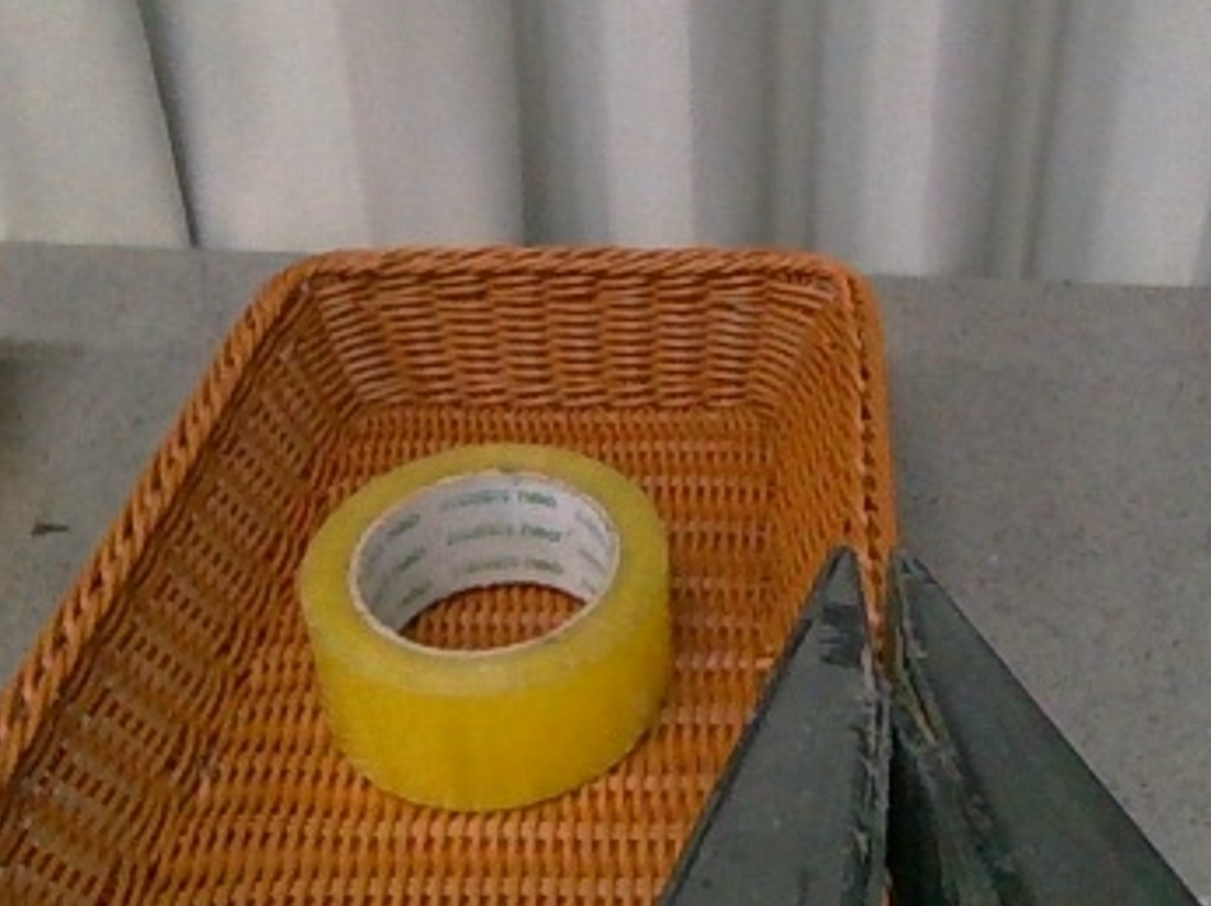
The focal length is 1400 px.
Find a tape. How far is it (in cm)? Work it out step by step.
Pixel: (449, 725)
Edges: (315, 665), (667, 588)
Size in pixels = √((667 - 315)² + (665 - 588)²) = 360 px
True size ≈ 10.3 cm
Depth = focal length × true size / size in pixels = 1400 × 10.3 / 360 = 40.1 cm
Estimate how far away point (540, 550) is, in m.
0.474
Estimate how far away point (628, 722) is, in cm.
41.6
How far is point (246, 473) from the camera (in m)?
0.495
